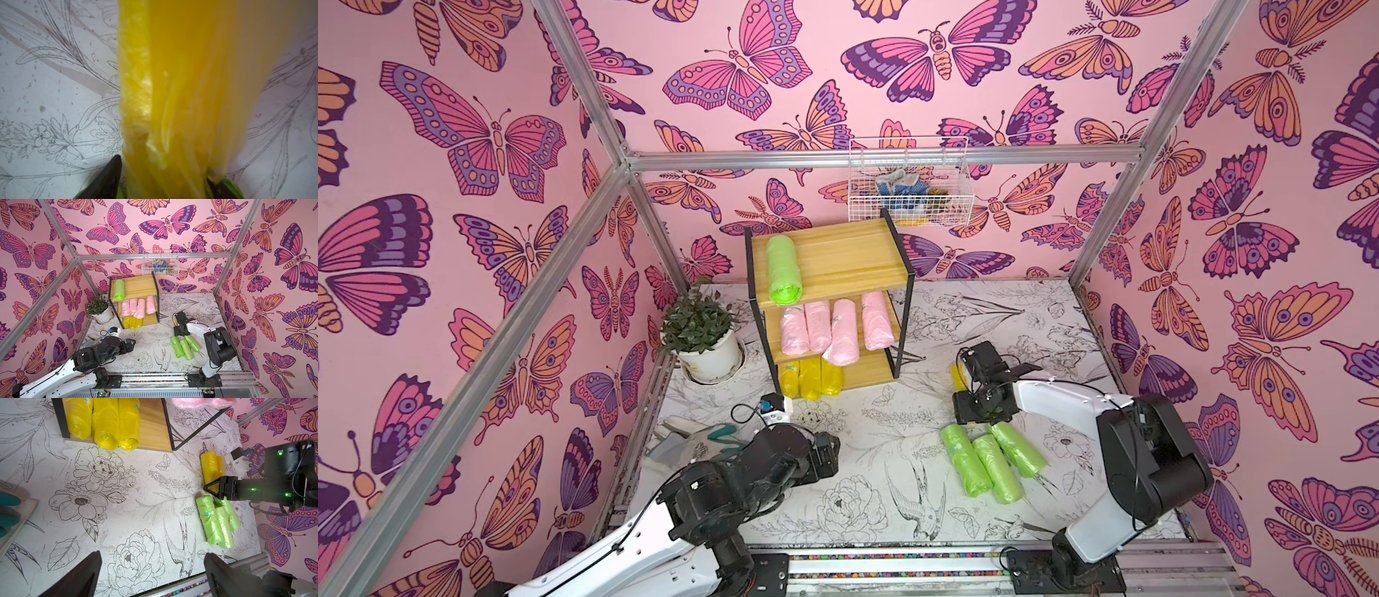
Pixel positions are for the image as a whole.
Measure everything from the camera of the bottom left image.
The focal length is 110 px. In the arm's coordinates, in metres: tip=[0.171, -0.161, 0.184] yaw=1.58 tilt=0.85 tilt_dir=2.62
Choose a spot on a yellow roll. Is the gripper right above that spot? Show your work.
Yellow roll: pixel (210, 467)
Where the gripper would land: (113, 538)
Gap right in the image ≈ 0.311 m
Gap up in the image ≈ 0.213 m
Image right, in the arm's axes = (cos(yaw), sin(yaw)) = (cos(1.58), sin(1.58)) = (-0.009, 1.000)
Image up, in the arm's axes = (-sin(yaw), cos(yaw)) = (-1.000, -0.009)
Move = gap right * image right + gap up * image up = 0.311 * (-0.009, 1.000) + 0.213 * (-1.000, -0.009) = (-0.216, 0.309) m
New position = tip + move = (0.171, -0.161) + (-0.216, 0.309) = (-0.045, 0.148) m
Length of the move = sqrt((-0.216)^2 + 0.309^2) = 0.377 m
Lined up (within 0.02 m)? 0.377 >= 0.02, so no
